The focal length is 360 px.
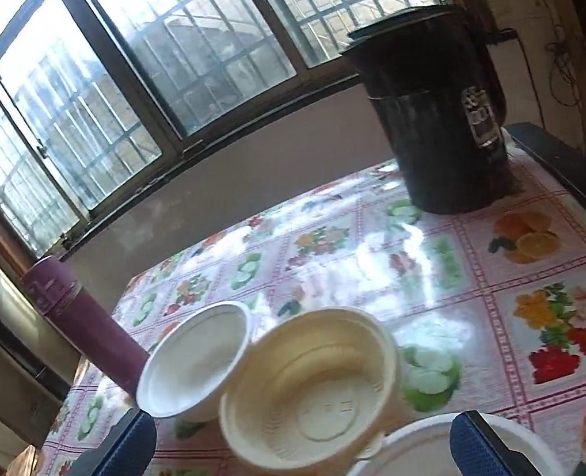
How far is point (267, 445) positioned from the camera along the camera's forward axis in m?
0.246

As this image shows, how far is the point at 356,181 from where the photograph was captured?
61.5 cm

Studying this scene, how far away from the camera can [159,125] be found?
1.407 m

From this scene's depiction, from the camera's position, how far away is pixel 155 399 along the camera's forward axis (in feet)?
1.063

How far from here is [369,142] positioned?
121.8 centimetres

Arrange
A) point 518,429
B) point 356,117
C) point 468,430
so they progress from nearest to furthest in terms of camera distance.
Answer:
point 468,430 → point 518,429 → point 356,117

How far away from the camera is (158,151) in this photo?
1.528 metres

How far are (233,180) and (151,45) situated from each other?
75.7 cm

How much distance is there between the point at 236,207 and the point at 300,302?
1.058 metres

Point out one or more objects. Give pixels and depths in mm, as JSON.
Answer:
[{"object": "black cylindrical canister", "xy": [442, 115], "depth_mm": 353}]

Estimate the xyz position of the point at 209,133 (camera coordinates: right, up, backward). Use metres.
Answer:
(-0.343, 0.446, -1.408)

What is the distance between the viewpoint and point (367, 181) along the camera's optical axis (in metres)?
0.593

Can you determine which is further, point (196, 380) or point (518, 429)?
point (196, 380)

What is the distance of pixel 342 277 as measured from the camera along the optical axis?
0.413m

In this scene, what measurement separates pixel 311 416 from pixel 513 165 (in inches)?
17.08

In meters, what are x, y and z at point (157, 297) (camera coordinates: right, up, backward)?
(-0.266, -0.108, -0.653)

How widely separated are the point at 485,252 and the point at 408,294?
95 mm

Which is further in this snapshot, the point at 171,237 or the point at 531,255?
the point at 171,237
